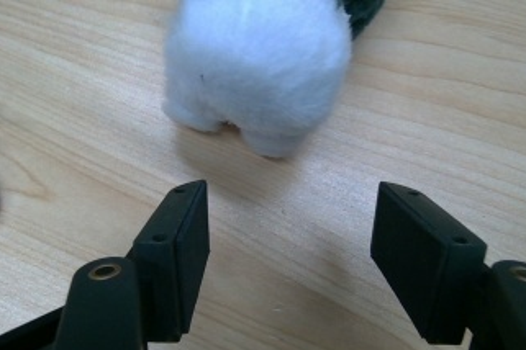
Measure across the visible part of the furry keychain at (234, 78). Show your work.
Actual size ≈ 5.0 cm
Edge pixels: (167, 78), (343, 78)
Size in pixels = 343 - 167 = 176 px
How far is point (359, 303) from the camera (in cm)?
11.7
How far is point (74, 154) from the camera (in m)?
0.124
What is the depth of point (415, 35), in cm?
14.8
